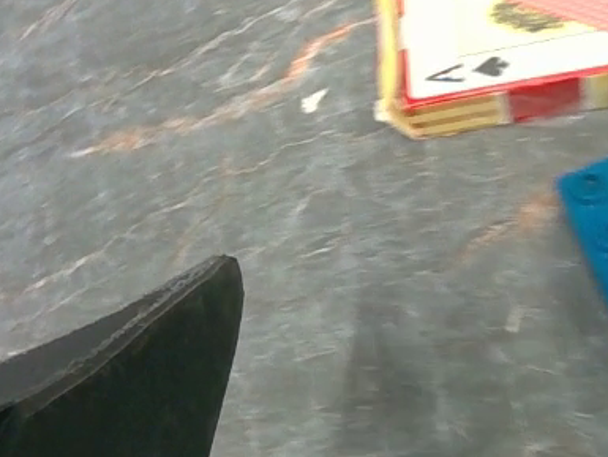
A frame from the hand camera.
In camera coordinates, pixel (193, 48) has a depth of 295 mm.
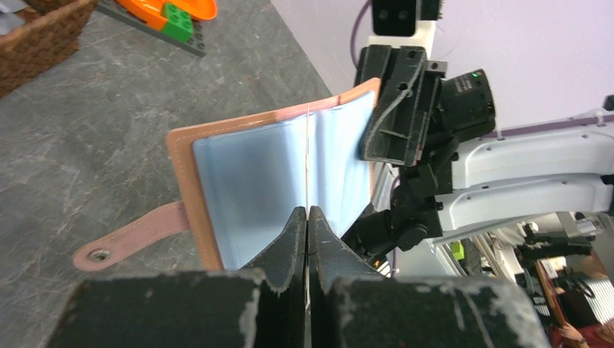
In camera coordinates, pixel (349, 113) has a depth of 196 mm.
